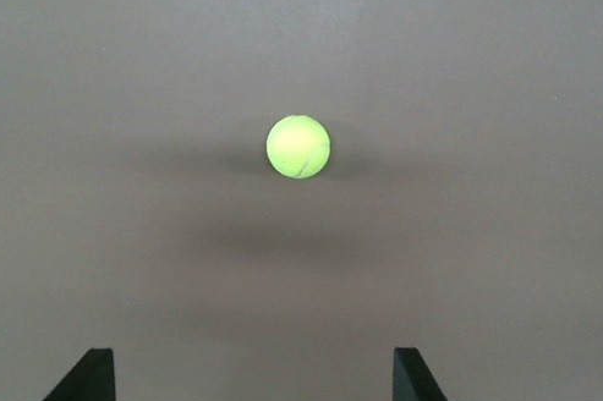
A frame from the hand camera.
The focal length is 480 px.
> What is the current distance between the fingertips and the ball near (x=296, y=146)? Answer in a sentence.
The gap from the gripper tips to the ball near (x=296, y=146) is around 32.5 cm.
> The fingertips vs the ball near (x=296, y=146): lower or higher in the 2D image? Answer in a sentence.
In the 2D image, the fingertips appear lower than the ball near (x=296, y=146).
